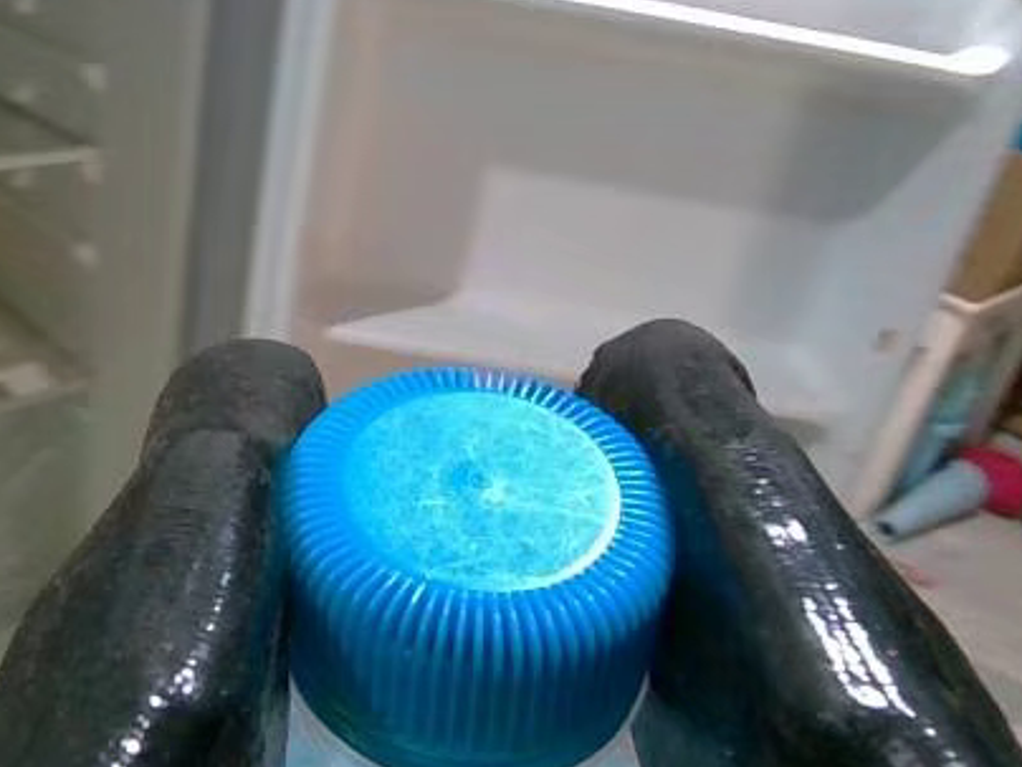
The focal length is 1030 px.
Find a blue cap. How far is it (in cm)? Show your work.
Location: (476, 522)
Edges: (292, 579), (666, 579)
Apparent size = 666 − 292 = 374 px
Actual size ≈ 2.6 cm
Distance from the camera = focal length × actual size / apparent size = 1030 × 2.6 / 374 = 7.2 cm
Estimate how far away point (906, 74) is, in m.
0.511
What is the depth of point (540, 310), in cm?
62.8
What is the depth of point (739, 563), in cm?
6.6
